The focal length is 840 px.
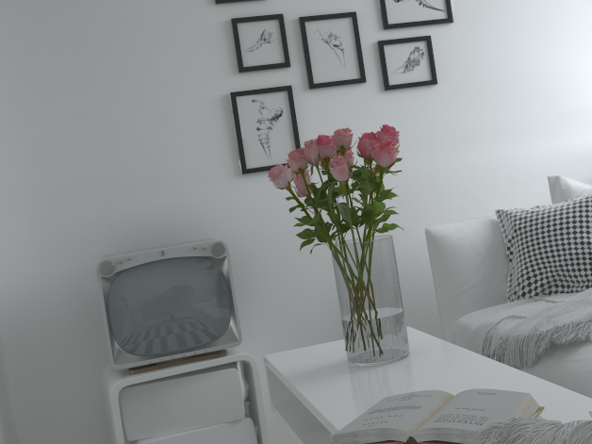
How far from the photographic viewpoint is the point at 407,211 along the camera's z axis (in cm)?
324

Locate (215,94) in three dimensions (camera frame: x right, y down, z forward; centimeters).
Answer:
(-30, -47, 309)

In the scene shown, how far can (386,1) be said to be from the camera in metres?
3.21

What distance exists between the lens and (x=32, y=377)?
9.75 ft

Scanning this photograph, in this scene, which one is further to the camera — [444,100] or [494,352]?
[444,100]

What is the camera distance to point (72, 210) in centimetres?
299

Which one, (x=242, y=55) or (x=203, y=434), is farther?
(x=242, y=55)

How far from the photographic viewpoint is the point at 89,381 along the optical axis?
119 inches

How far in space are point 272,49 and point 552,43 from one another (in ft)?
3.85

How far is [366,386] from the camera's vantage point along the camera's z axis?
1.90 metres

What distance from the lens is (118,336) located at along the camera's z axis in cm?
267

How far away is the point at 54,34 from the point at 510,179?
1821 millimetres

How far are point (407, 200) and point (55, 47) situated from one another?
1414 mm

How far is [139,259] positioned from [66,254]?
18.2 inches

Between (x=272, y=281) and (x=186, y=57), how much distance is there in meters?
0.88

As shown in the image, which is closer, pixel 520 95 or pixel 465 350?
pixel 465 350

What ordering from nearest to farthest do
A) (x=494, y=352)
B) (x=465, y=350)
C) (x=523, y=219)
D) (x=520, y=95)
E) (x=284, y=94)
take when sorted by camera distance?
(x=465, y=350) → (x=494, y=352) → (x=523, y=219) → (x=284, y=94) → (x=520, y=95)

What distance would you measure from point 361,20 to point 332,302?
3.58 feet

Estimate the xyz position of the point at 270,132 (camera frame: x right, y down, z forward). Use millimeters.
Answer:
(-96, -335, 3120)

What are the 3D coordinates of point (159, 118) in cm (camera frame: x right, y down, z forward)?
(-49, -38, 305)

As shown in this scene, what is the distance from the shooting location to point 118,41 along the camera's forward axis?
302cm

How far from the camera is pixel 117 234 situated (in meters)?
3.02

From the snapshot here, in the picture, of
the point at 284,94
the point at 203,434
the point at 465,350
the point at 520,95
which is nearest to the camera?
the point at 465,350
